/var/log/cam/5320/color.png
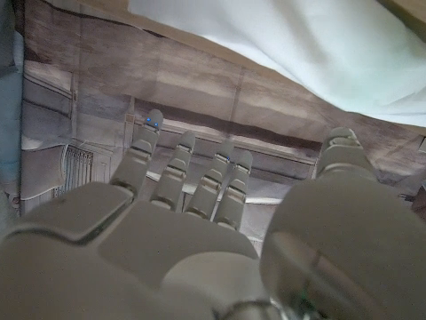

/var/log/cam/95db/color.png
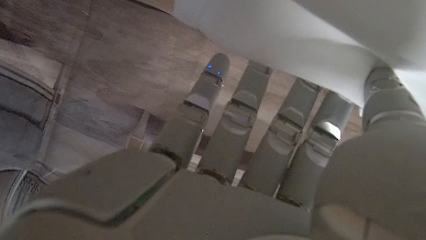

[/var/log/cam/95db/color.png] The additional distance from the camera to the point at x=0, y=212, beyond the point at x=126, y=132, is 7cm.
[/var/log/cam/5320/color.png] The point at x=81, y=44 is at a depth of 56cm.
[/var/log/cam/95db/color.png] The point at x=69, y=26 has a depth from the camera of 54cm.
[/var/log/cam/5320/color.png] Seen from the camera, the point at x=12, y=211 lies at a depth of 66cm.
